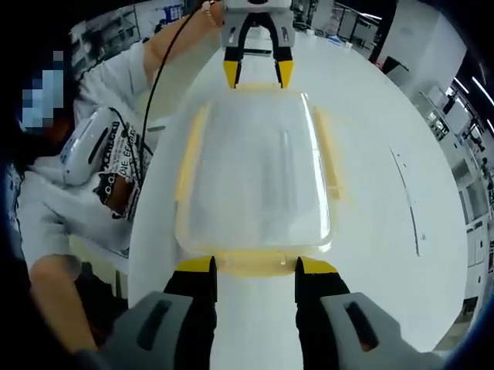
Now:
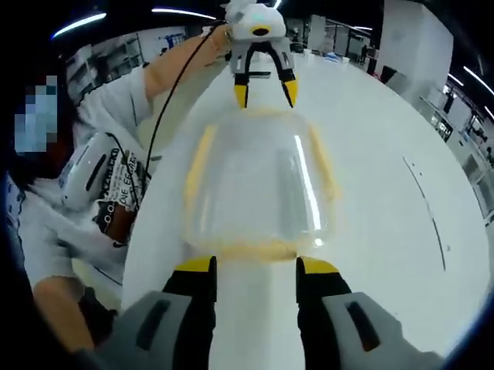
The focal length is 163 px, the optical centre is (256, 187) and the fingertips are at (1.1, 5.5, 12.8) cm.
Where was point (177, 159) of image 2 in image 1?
[171, 140]
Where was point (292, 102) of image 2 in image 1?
[283, 84]
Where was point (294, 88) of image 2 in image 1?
[289, 69]
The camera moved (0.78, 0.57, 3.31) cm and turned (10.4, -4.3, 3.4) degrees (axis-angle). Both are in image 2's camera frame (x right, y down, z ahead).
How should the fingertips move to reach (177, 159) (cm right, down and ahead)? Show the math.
Match in image 1: (171, 140)
Lens distortion: too large to triangulate
Depth by eye ≈ 29.3 cm
Right of the camera ≈ -15.7 cm
Down from the camera ≈ -5.7 cm
Offset = (right, down, depth) − fingertips = (-15.7, -5.7, 29.3) − (1.1, 5.5, 12.8) = (-16.8, -11.2, 16.5) cm
If I closed now, would that point be between the fingertips? no
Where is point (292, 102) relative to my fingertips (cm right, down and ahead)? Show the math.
Match in image 1: (283, 84)
Lens distortion: too large to triangulate
Depth by eye ≈ 24.0 cm
Right of the camera ≈ 6.0 cm
Down from the camera ≈ -14.3 cm
Offset = (right, down, depth) − fingertips = (6.0, -14.3, 24.0) − (1.1, 5.5, 12.8) = (4.9, -19.8, 11.2) cm
If I closed now, would that point be between the fingertips? no
